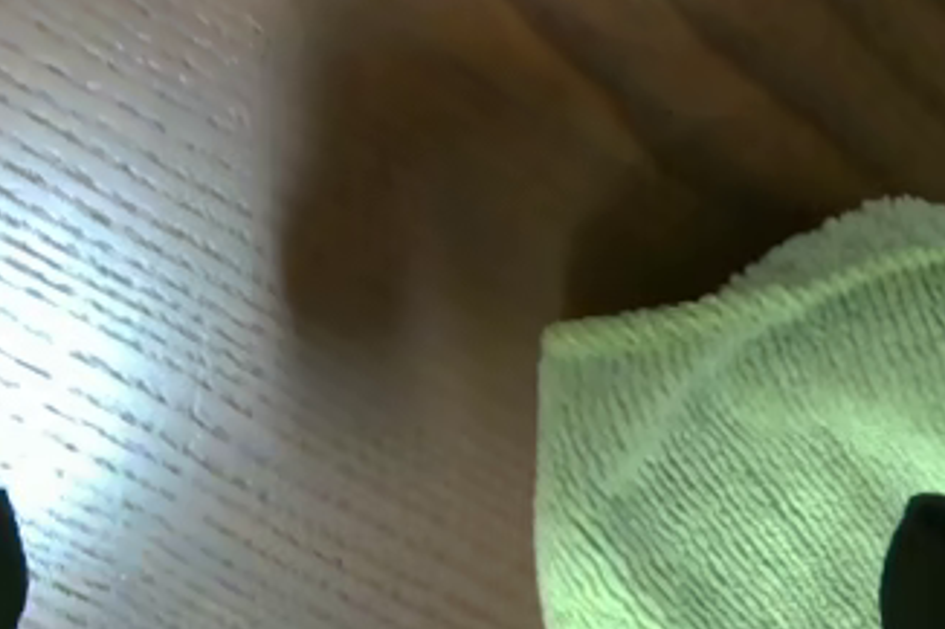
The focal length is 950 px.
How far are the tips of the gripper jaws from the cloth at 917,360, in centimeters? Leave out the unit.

8.4

